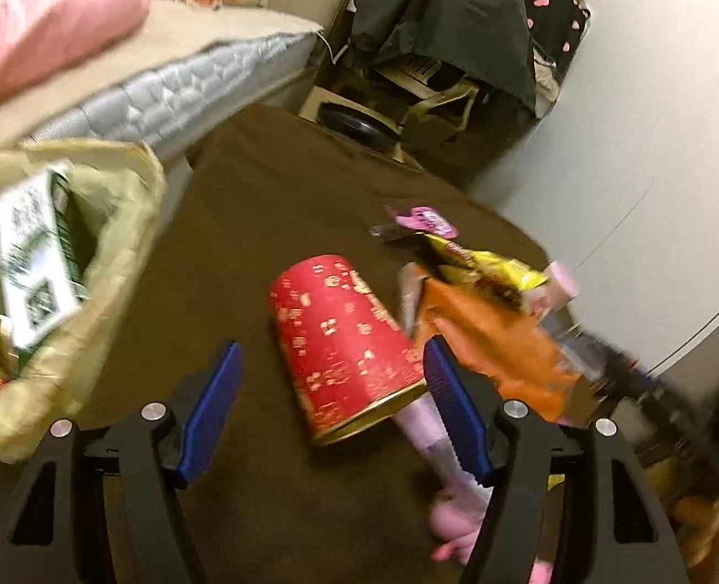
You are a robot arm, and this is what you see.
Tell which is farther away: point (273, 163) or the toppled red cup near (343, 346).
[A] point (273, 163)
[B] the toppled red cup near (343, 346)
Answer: [A]
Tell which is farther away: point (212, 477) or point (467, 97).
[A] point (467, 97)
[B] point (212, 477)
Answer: [A]
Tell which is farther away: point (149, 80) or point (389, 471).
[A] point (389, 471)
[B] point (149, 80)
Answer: [B]
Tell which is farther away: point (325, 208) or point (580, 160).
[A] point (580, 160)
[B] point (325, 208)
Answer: [A]
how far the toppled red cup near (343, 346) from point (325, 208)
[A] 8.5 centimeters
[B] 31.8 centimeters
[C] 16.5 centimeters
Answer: [C]
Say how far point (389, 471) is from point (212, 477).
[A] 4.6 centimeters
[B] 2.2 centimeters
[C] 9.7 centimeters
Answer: [C]
